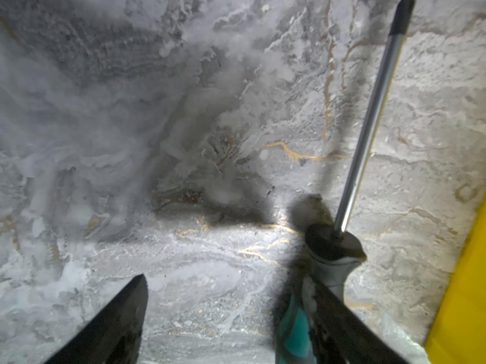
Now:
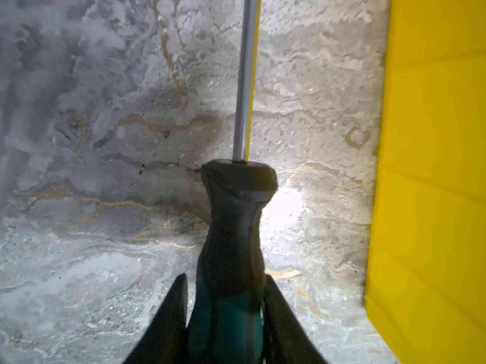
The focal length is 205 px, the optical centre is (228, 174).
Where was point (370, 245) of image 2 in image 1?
[447, 292]
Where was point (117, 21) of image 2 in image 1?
[294, 56]
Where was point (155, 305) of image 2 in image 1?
[240, 315]
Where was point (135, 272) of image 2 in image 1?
[233, 282]
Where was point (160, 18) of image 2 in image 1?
[331, 60]
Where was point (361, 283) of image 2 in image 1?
[428, 325]
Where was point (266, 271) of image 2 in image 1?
[348, 300]
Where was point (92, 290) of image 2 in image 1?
[188, 292]
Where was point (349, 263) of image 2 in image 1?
[423, 305]
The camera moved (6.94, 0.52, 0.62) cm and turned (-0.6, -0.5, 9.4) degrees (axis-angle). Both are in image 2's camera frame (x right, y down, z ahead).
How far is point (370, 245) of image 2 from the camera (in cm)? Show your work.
Match in image 1: (447, 292)
Lens distortion: small, but non-square pixels can throw off triangulation
Depth ~ 13.4 cm
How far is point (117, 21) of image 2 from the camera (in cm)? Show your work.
Match in image 1: (294, 56)
Lens distortion: small, but non-square pixels can throw off triangulation
Depth ~ 8.7 cm
